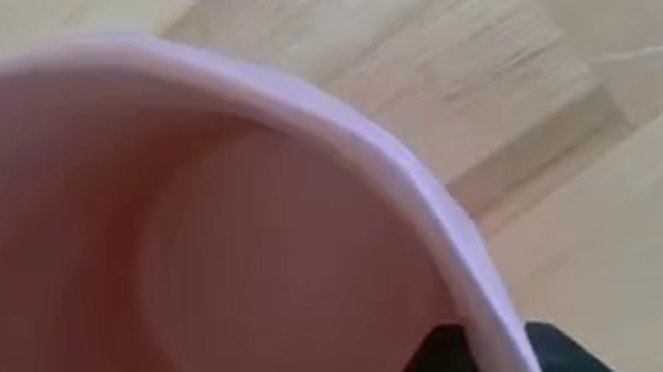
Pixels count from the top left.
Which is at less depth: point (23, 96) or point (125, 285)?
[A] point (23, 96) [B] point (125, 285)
[A]
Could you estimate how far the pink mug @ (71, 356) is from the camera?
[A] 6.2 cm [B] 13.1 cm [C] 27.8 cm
[B]
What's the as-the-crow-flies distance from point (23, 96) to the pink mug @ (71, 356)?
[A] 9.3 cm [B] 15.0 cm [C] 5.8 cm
[C]
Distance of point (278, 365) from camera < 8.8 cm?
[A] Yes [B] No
[B]
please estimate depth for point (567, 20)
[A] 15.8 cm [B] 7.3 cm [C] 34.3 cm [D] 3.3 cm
[A]
